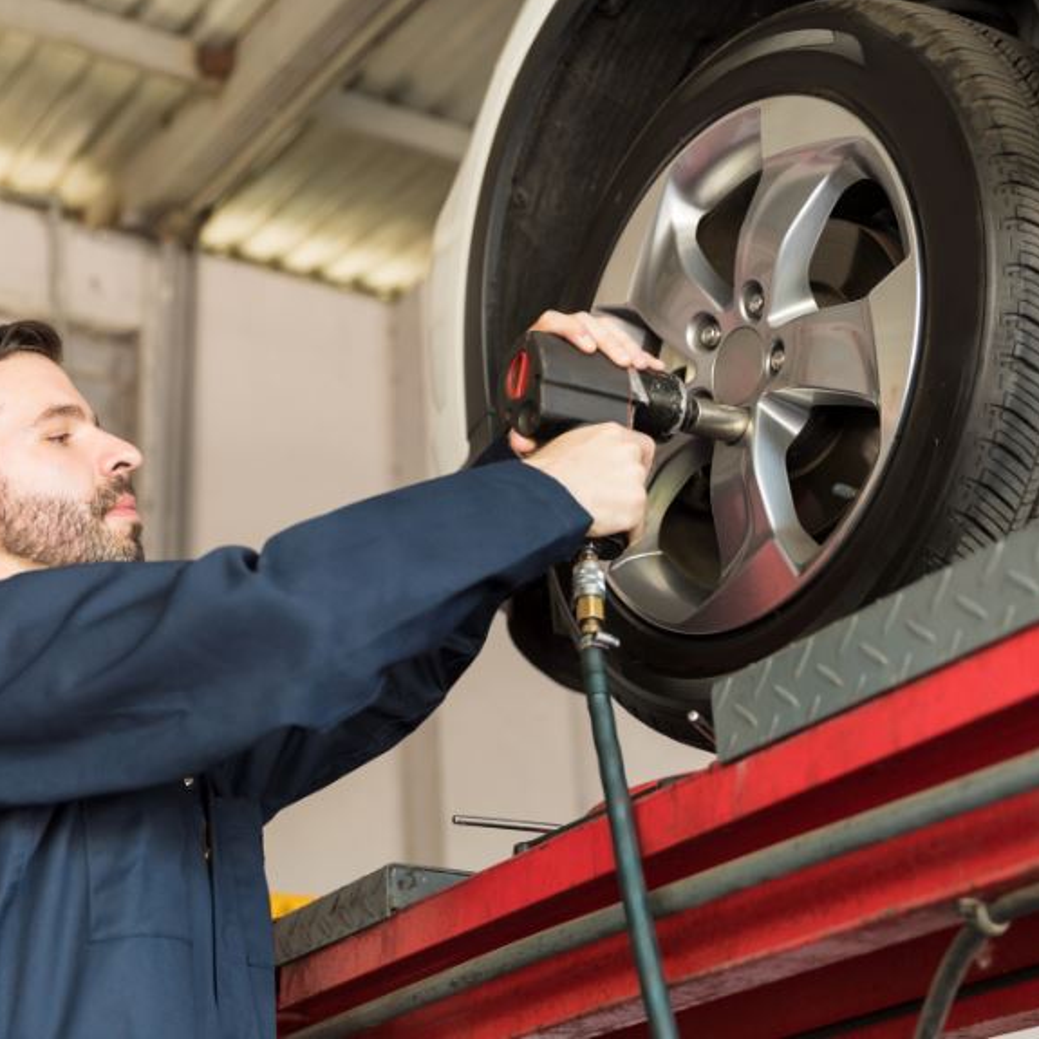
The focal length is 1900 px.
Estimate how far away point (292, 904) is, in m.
2.35
